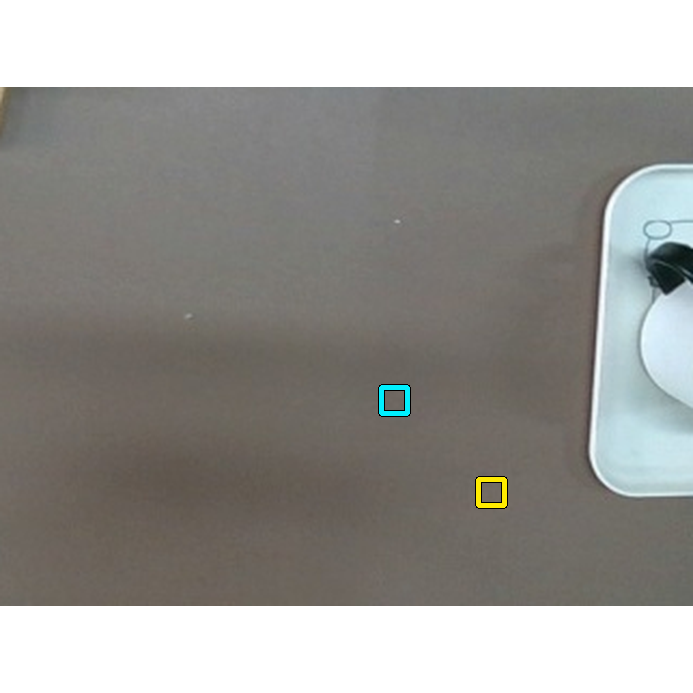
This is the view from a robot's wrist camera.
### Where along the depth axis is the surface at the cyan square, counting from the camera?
56 cm.

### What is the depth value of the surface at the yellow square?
58 cm.

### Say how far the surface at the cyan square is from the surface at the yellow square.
9 cm.

